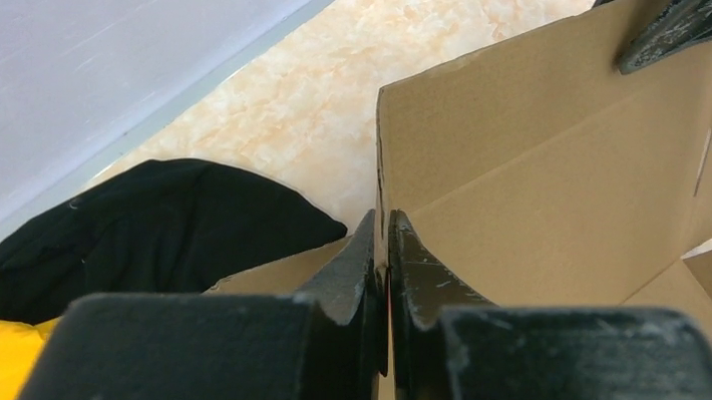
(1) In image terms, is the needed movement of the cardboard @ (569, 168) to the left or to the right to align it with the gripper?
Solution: left
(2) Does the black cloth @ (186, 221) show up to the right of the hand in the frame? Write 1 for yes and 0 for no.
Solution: 0
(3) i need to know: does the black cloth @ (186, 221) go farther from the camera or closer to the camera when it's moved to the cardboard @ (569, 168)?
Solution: closer
